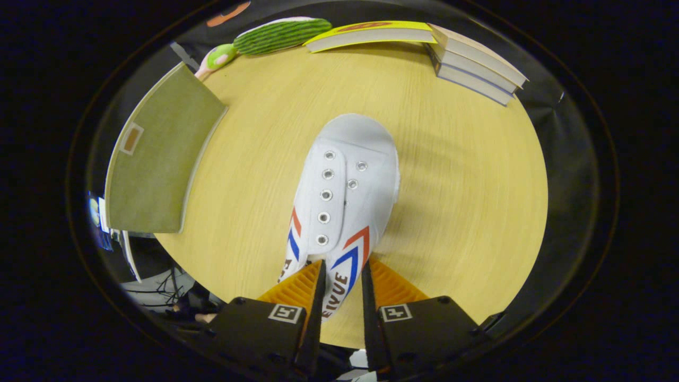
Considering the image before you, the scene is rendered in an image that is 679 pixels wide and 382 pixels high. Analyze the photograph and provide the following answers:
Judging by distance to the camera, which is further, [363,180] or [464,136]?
[464,136]

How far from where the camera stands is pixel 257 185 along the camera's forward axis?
0.192m

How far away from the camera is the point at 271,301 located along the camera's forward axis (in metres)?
0.079

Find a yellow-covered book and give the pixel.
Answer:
(371,34)

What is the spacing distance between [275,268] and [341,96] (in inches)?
10.47

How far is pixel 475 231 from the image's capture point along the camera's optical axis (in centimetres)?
15.4

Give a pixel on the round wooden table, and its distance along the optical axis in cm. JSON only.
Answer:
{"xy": [461, 212], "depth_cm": 16.0}

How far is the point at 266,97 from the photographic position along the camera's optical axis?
222 mm

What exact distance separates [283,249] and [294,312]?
120 mm

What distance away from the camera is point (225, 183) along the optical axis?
0.654 feet

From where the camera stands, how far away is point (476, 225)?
0.510 ft

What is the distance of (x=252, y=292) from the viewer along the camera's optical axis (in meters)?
0.171

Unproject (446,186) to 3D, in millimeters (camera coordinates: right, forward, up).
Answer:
(111, 166, 14)

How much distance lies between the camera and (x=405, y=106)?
188mm

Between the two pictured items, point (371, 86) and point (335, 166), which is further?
point (371, 86)

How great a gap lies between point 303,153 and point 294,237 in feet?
0.381

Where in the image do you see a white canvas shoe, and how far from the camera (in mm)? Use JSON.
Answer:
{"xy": [347, 180], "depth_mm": 120}

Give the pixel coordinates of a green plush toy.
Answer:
[276, 36]

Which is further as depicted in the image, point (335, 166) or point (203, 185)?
point (203, 185)

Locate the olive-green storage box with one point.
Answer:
[159,164]

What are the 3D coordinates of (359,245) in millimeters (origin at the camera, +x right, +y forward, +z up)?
(11, 119, -39)

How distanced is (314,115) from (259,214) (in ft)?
0.513
